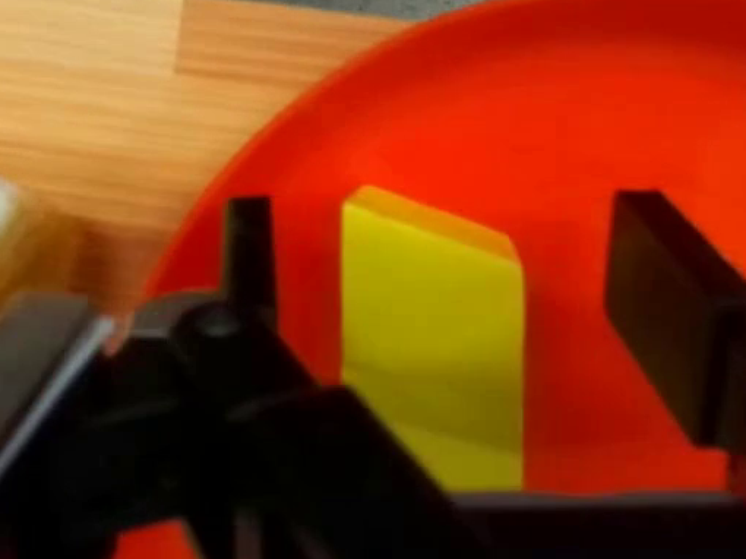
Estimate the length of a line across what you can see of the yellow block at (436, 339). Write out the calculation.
Real size ≈ 3.0 cm
Edges: (341, 339), (522, 339)
Apparent size = 522 − 341 = 181 px
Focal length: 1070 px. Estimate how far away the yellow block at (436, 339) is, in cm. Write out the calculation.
Distance from the camera = focal length × real size ÷ apparent size = 1070 × 3.0 ÷ 181 = 17.7 cm
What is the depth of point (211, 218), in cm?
19.3
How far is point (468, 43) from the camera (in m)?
0.192
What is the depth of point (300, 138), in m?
0.195
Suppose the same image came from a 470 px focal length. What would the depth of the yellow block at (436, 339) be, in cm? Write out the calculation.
Distance from the camera = focal length × real size ÷ apparent size = 470 × 3.0 ÷ 181 = 7.8 cm
